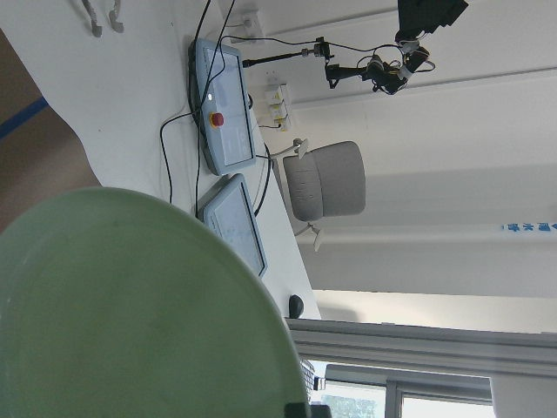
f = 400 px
plate (x, y) ... (131, 304)
point (133, 145) range from camera ... 702 millimeters.
point (41, 26) depth (from camera) ... 538 millimeters.
